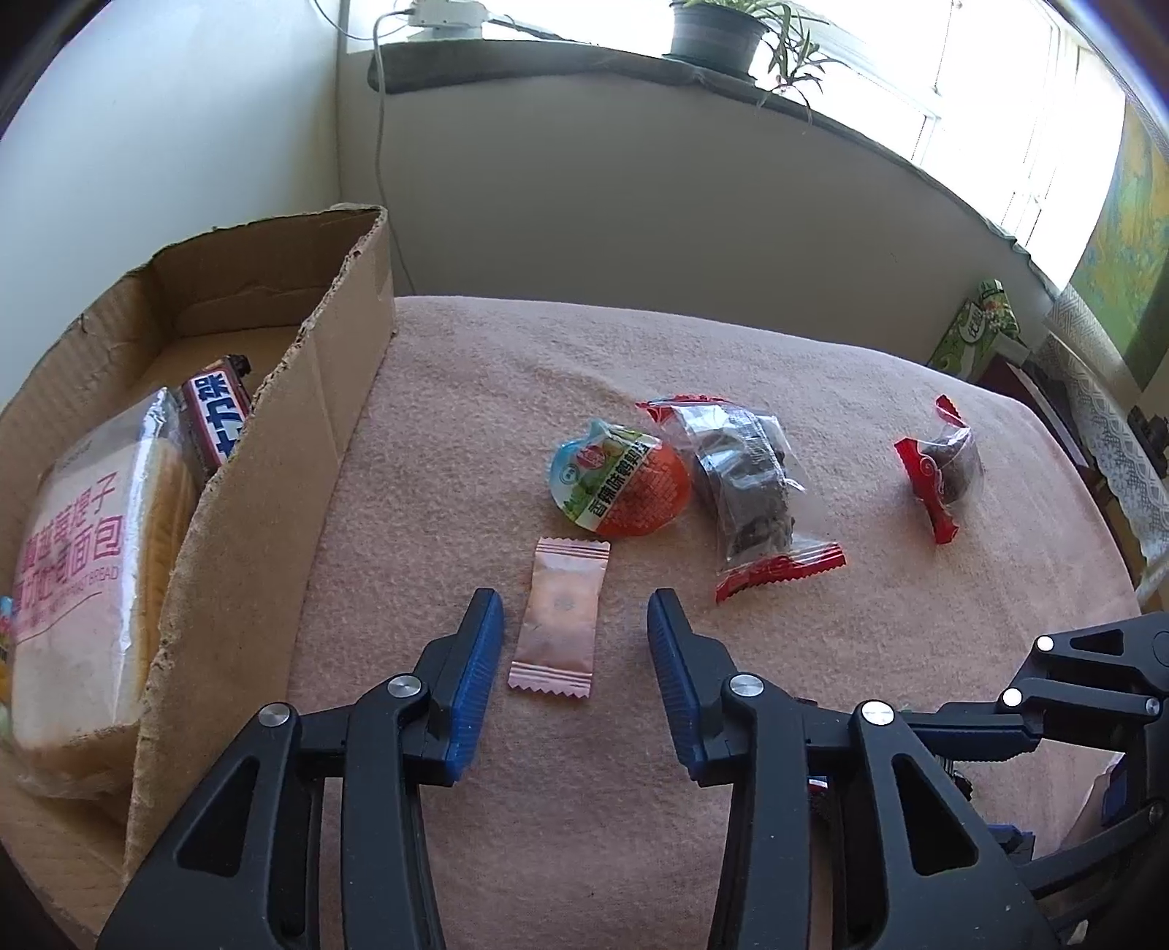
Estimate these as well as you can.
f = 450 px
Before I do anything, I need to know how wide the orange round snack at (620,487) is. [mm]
45 mm

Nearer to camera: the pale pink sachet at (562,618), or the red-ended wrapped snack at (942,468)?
the pale pink sachet

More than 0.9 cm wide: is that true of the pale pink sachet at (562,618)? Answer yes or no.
yes

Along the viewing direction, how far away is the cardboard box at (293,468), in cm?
9.8 cm

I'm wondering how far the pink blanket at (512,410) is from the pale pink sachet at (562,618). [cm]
8.7 cm

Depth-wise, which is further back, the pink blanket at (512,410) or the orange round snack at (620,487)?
the pink blanket

